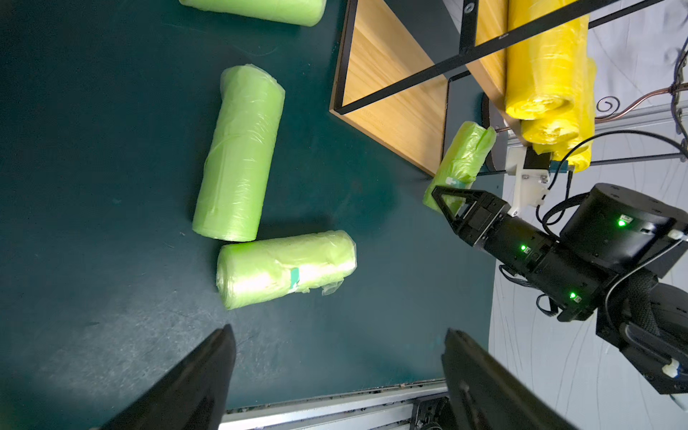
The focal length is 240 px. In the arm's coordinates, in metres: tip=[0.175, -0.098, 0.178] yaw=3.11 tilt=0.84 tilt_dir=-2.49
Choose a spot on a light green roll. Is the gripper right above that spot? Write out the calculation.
Light green roll: at (263, 269)
Where the gripper would land: (234, 277)
Offset right in the image ≈ 0.024 m
Offset up in the image ≈ 0.003 m
Image right, in the arm's axes = (cos(yaw), sin(yaw)) = (cos(3.11), sin(3.11)) = (-1.000, 0.032)
Image up, in the arm's axes = (-sin(yaw), cos(yaw)) = (-0.032, -1.000)
Move = offset right · image right + offset up · image up = 0.024 · (-1.000, 0.032) + 0.003 · (-0.032, -1.000) = (-0.024, -0.002) m
Goal = tip + move = (0.175, -0.098) + (-0.024, -0.002) = (0.151, -0.100) m
Length of the move = √((-0.024)² + (-0.002)²) = 0.024 m
Lined up (within 0.02 m)? 0.024 ≥ 0.02, so no
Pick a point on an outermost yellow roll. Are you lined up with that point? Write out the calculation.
Outermost yellow roll: at (541, 60)
Where the gripper would land: (234, 277)
Offset right in the image ≈ 0.188 m
Offset up in the image ≈ 0.164 m
Image right, in the arm's axes = (cos(yaw), sin(yaw)) = (cos(3.11), sin(3.11)) = (-1.000, 0.032)
Image up, in the arm's axes = (-sin(yaw), cos(yaw)) = (-0.032, -1.000)
Move = offset right · image right + offset up · image up = 0.188 · (-1.000, 0.032) + 0.164 · (-0.032, -1.000) = (-0.193, -0.158) m
Goal = tip + move = (0.175, -0.098) + (-0.193, -0.158) = (-0.018, -0.256) m
Length of the move = √((-0.193)² + (-0.158)²) = 0.249 m
Lined up (within 0.02 m)? 0.249 ≥ 0.02, so no
